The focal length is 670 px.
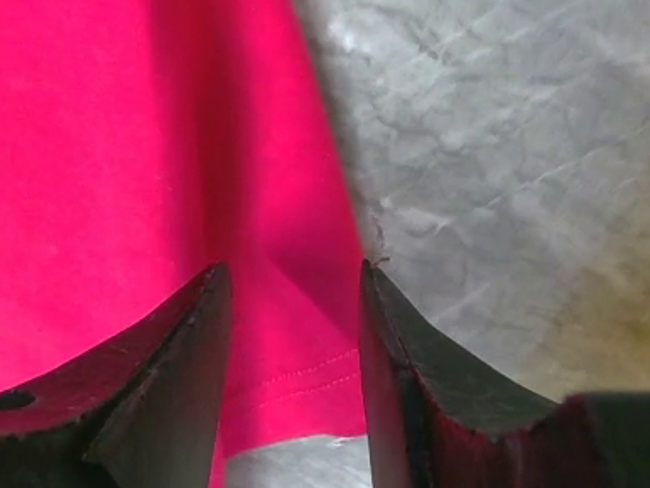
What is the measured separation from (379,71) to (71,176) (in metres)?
0.083

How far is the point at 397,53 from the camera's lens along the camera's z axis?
0.140m

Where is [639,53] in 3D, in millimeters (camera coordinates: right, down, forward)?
(64, -39, 132)

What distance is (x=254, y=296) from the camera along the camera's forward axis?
0.182 metres

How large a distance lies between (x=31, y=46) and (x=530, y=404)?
133 mm

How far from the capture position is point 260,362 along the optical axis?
19.6 cm

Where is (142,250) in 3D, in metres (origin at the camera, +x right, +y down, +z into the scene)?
(-0.048, 0.002, 0.176)

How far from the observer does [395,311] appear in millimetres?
114

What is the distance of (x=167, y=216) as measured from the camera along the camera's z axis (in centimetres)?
16.8

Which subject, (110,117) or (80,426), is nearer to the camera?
(80,426)

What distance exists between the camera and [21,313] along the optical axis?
19.7 cm

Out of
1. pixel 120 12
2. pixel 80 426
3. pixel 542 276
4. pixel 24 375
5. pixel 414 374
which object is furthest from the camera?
pixel 24 375

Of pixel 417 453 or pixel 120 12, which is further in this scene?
pixel 120 12

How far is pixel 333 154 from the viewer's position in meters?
0.155

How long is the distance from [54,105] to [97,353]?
86 millimetres

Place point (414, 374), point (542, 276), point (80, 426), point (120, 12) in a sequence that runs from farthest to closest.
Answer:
point (542, 276) → point (120, 12) → point (414, 374) → point (80, 426)

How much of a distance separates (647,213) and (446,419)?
10.7 centimetres

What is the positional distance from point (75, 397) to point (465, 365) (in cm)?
4.9

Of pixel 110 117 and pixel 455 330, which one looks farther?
pixel 455 330

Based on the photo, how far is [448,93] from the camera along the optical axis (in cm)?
14.4

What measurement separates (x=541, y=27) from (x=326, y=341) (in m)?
0.101

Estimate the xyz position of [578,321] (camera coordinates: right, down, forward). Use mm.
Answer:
(65, 20, 172)

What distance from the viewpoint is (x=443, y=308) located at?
176 mm
